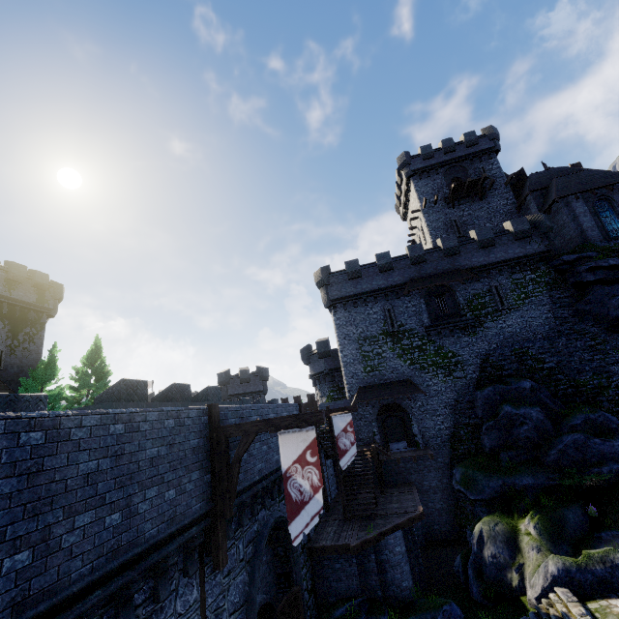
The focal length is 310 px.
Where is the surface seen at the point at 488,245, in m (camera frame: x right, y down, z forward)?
(16.00, -5.74, 27.61)

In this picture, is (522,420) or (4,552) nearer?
(4,552)

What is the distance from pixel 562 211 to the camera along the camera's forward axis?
27734mm

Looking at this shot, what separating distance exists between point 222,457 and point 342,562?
1198 cm

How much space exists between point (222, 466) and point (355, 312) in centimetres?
2251

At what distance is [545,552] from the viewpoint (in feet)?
49.4

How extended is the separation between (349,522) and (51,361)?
89.2 feet

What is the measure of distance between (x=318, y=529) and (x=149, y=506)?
49.0 ft

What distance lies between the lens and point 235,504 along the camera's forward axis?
948 cm

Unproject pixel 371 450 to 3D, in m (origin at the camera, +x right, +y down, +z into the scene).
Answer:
(4.60, 10.37, 22.81)

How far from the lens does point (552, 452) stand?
19.0 m

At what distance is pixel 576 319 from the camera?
81.5 ft

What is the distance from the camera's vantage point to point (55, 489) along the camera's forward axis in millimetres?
4633

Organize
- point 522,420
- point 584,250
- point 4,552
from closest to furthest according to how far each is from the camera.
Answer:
point 4,552 → point 522,420 → point 584,250

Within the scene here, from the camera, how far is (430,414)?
25.6 meters

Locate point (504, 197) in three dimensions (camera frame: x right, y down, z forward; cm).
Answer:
(2192, -1257, 3481)

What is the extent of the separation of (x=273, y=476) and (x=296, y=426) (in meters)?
5.95

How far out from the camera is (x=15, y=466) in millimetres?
4223

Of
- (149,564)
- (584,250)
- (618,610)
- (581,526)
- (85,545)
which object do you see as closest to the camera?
(85,545)

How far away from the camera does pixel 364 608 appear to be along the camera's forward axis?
14586mm

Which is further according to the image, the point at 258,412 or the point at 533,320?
the point at 533,320

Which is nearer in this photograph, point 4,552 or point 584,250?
point 4,552

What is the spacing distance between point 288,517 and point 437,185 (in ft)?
128
